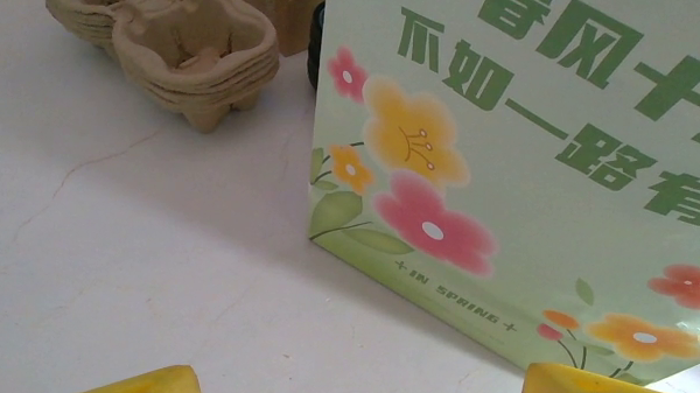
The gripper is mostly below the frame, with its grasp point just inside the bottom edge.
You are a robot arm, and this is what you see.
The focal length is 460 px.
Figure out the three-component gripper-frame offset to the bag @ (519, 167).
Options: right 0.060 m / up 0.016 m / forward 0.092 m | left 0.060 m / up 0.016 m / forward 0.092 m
right 0.060 m / up 0.016 m / forward 0.092 m
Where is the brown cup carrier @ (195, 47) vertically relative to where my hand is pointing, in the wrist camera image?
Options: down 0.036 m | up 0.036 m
up 0.036 m
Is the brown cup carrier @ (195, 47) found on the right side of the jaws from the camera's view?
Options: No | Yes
No
